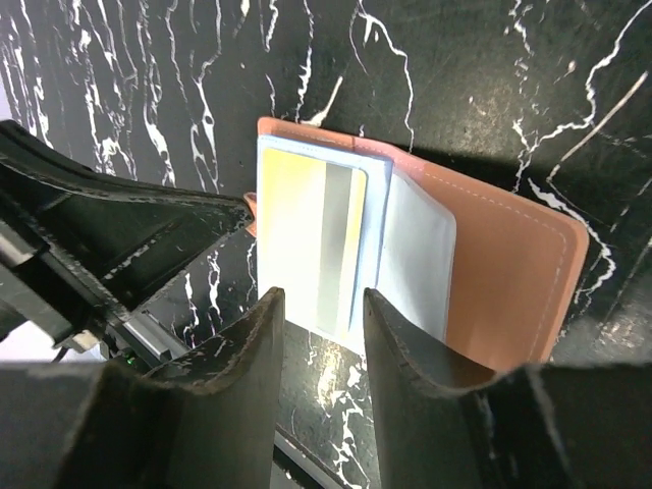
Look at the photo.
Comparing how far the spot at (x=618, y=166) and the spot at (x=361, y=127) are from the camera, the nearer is the spot at (x=618, y=166).
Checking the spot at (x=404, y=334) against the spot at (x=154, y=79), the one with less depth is the spot at (x=404, y=334).
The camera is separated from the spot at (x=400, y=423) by 72 mm.
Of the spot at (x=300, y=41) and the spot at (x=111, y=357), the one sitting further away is the spot at (x=111, y=357).
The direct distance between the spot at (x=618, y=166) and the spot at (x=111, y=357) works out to 480 mm.
